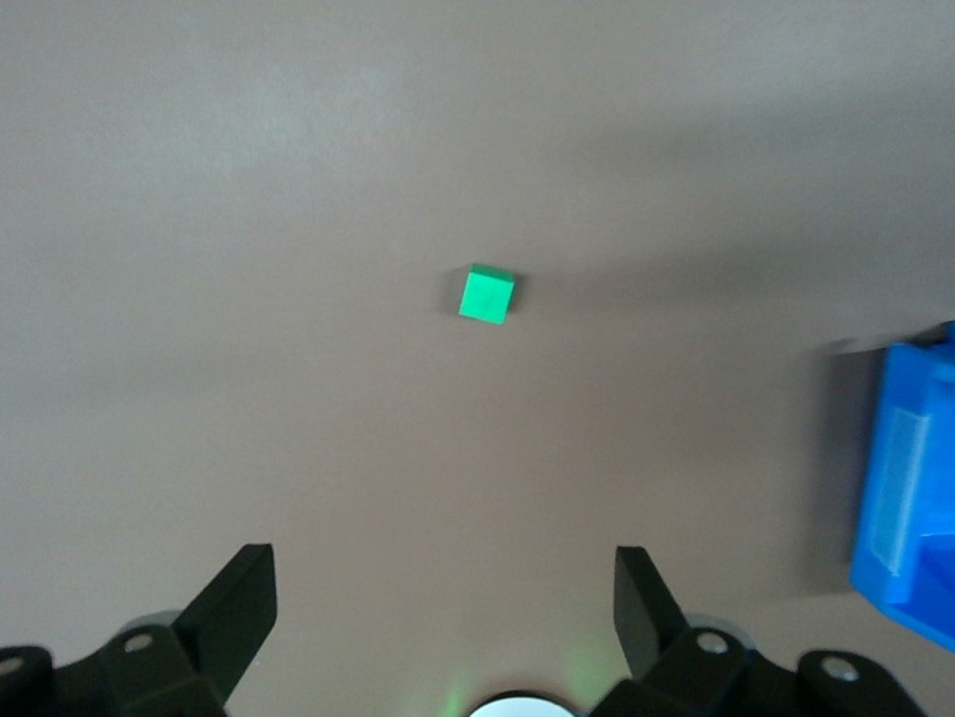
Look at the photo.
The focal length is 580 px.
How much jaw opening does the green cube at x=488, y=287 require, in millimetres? 36 mm
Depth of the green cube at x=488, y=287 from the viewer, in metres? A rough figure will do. 0.45 m
